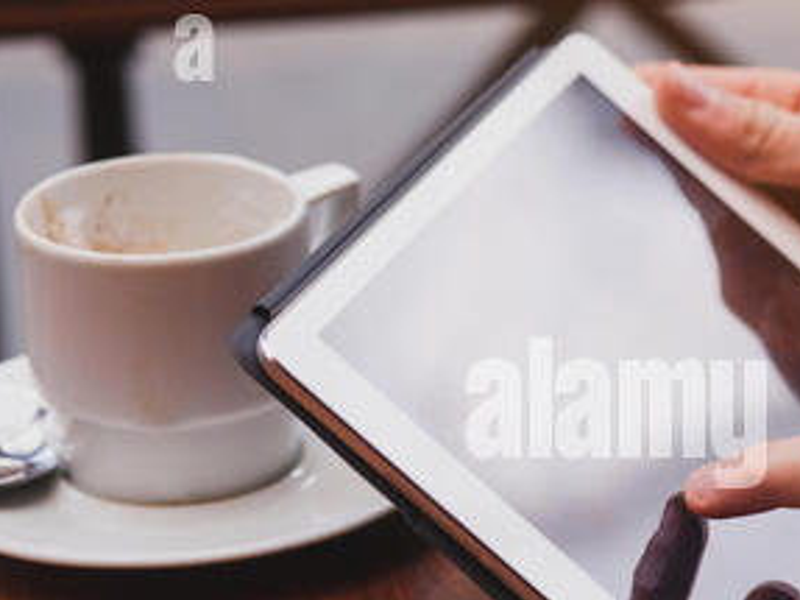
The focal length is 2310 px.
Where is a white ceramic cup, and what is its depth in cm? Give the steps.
Position in the image: (163, 316)
Edges: (135, 500), (188, 154)
Size in the image = √((188 − 135)² + (500 − 154)²) = 350 px
Physical size ≈ 10.6 cm
Distance = focal length × physical size ÷ size in the image = 2310 × 10.6 ÷ 350 = 70.0 cm
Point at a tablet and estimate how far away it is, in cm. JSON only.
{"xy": [614, 394], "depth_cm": 66.0}
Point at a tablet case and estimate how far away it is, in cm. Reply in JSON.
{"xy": [380, 481], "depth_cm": 61.6}
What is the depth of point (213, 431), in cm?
70.6
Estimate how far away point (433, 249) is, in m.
0.65
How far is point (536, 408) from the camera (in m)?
0.64
